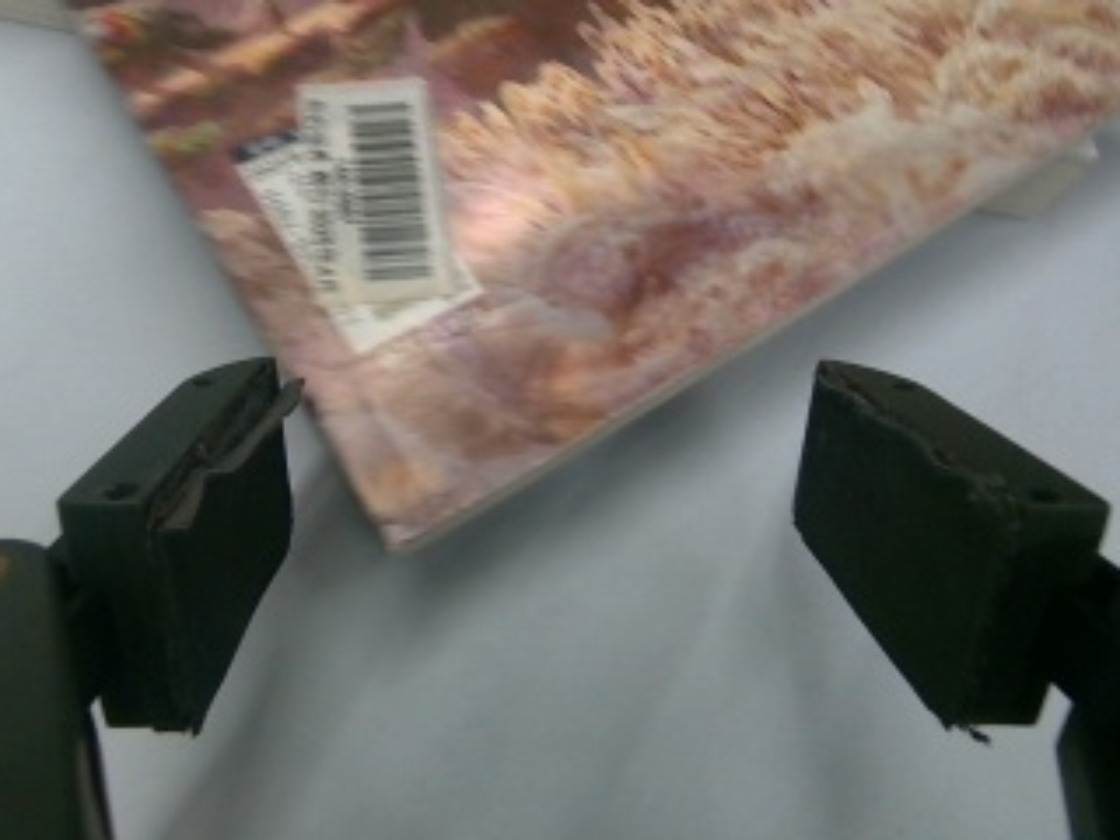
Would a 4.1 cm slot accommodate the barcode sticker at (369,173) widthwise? Yes.
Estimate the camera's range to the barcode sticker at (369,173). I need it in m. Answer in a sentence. Along the camera's viewing axis, the barcode sticker at (369,173) is 0.112 m out.
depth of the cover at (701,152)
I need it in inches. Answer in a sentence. From the viewpoint of this photo, the cover at (701,152) is 4.6 in away.
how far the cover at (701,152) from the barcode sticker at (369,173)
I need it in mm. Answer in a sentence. The vector from the cover at (701,152) to the barcode sticker at (369,173) has a length of 51 mm.
